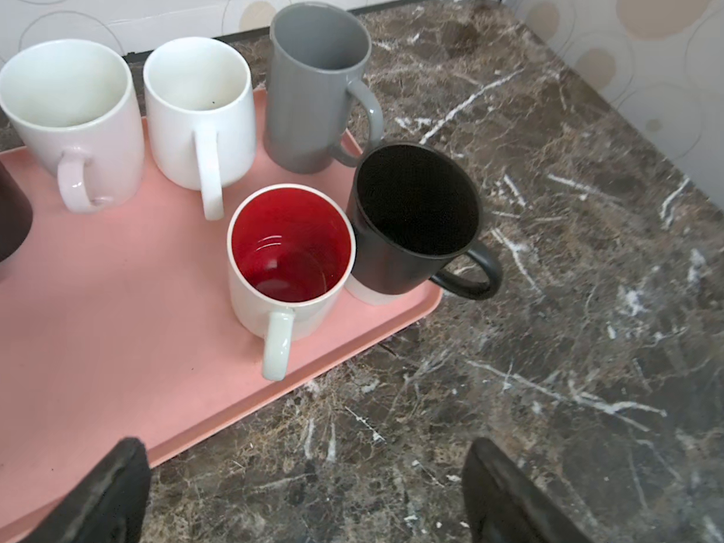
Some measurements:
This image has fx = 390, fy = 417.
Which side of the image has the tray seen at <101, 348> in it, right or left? left
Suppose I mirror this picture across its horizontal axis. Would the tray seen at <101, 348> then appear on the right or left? left
